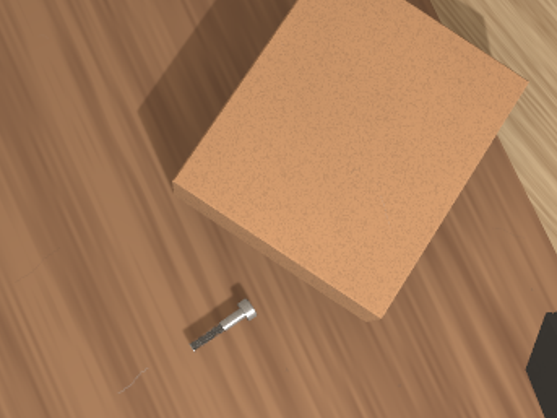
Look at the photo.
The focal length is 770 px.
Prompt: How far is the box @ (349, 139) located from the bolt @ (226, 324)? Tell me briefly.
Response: Somewhere around 10 cm.

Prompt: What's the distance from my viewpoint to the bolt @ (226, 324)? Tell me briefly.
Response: 34 cm from the camera.

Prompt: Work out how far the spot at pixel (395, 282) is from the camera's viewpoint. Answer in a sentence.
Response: The depth is 33 cm.

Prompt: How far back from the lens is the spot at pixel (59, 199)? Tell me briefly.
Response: 35 cm from the camera.

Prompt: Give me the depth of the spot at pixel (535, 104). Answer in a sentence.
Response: It's 39 cm away.

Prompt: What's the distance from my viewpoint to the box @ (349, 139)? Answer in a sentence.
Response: I'd say 34 cm.

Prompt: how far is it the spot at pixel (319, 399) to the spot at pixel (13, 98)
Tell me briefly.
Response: Just about 20 cm.

